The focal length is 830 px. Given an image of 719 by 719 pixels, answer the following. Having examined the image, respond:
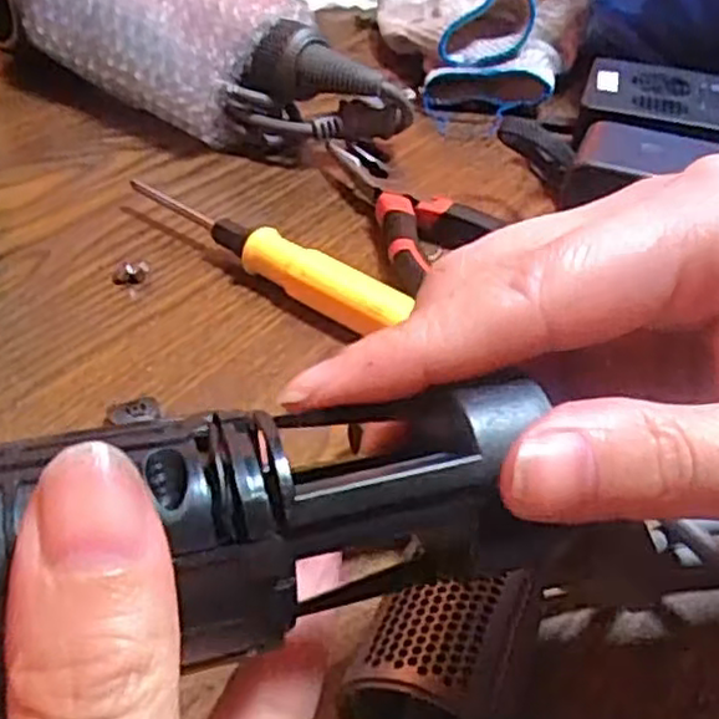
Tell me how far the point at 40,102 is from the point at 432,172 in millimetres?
224

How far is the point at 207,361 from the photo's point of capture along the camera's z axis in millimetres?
308

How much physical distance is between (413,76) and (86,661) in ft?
1.679

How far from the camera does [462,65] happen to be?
0.502 meters

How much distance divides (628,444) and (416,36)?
1.518 ft

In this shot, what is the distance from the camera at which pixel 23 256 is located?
0.357 meters

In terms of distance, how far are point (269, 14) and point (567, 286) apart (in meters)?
0.347

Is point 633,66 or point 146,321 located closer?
point 146,321

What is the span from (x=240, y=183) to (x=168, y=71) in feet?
0.232

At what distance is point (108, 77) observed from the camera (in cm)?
45.9

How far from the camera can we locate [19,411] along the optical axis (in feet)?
0.929

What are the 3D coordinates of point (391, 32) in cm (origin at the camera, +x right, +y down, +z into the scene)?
(2.2, -21.8, 54.9)

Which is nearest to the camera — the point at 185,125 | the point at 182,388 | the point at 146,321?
the point at 182,388

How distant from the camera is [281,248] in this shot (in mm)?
336

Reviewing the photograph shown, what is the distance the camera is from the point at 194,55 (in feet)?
1.379

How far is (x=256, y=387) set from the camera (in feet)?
0.977

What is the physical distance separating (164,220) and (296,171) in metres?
0.079

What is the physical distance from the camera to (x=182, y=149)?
0.451 m

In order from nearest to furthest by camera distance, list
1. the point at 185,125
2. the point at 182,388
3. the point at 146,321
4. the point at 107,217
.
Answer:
1. the point at 182,388
2. the point at 146,321
3. the point at 107,217
4. the point at 185,125

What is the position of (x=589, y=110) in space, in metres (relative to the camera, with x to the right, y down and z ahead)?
(0.110, -0.119, 0.387)

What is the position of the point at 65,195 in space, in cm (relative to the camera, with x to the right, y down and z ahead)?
(-13.7, -7.7, 39.7)

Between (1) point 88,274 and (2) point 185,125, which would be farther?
(2) point 185,125

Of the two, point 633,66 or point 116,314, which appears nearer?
point 116,314
